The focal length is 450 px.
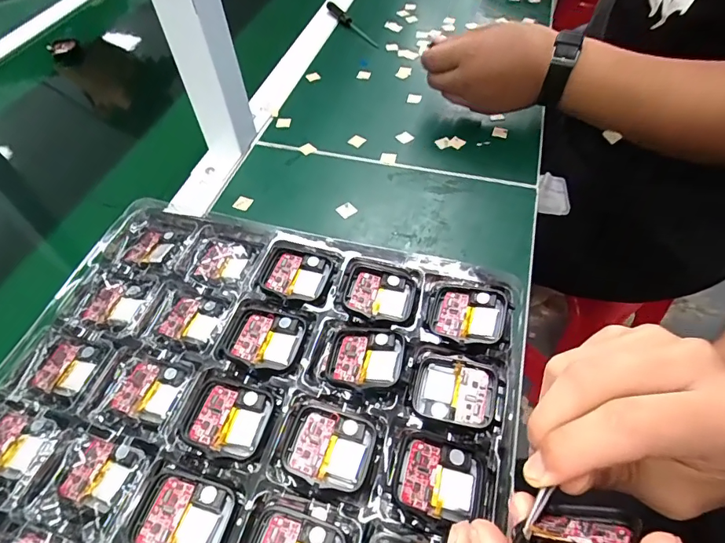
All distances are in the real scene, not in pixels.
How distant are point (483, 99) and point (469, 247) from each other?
0.174 meters

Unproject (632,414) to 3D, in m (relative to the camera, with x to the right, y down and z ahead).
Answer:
(0.097, 0.051, 0.163)

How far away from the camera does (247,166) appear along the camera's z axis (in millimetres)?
465

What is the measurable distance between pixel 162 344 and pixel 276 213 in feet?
0.620

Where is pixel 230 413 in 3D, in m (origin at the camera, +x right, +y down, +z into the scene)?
(-0.070, 0.076, 0.240)

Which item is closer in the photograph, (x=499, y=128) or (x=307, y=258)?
(x=307, y=258)

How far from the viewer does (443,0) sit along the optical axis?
2.420ft

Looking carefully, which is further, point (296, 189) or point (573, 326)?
point (573, 326)

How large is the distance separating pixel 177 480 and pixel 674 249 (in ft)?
2.150

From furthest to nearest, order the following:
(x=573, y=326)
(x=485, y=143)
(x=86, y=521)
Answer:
(x=573, y=326) > (x=485, y=143) > (x=86, y=521)

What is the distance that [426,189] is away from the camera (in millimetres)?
439

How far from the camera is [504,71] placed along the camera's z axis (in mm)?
426

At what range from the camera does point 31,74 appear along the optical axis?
1.080 meters

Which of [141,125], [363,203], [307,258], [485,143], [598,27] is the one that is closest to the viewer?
[307,258]

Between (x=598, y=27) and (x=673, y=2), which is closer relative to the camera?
(x=673, y=2)

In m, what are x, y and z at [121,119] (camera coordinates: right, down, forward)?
(-0.647, -0.408, 1.206)

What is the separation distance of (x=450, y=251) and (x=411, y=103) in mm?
226

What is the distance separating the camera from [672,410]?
0.533ft

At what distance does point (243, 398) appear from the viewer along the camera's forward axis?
0.794ft

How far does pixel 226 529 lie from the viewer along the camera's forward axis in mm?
211

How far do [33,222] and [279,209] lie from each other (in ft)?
1.821

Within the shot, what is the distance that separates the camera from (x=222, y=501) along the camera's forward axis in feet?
0.707

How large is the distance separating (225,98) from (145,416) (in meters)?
0.299
